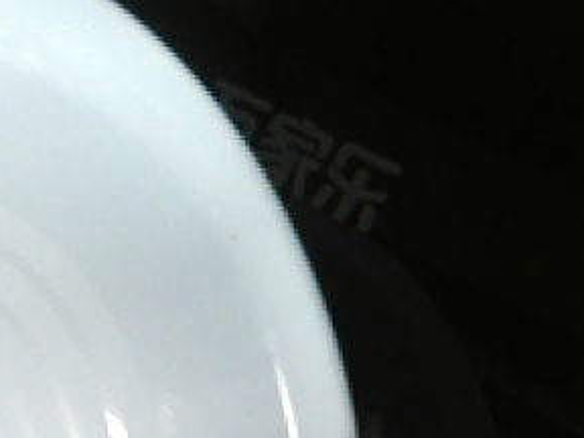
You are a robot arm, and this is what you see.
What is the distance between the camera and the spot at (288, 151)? 19.7cm
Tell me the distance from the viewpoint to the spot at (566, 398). 16.8cm
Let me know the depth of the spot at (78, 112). 14.0cm
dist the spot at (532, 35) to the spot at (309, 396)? 9.5cm
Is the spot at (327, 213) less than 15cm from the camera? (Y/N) N
